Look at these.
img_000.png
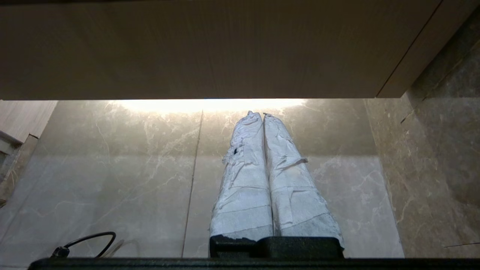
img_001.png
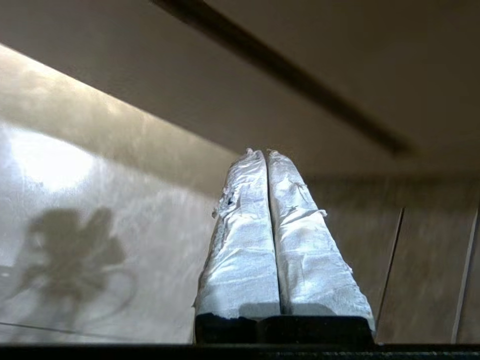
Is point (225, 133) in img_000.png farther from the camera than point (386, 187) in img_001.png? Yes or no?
yes
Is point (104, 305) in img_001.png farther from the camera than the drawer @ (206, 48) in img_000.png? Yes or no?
yes
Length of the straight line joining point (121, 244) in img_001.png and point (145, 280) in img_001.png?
approx. 9.6 cm
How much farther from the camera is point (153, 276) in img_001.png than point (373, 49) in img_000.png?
24.8 cm
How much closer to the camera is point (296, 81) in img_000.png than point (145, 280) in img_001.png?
15.7 cm
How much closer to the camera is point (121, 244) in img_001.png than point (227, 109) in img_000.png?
20.8 cm
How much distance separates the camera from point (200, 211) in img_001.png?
approx. 77.0 cm
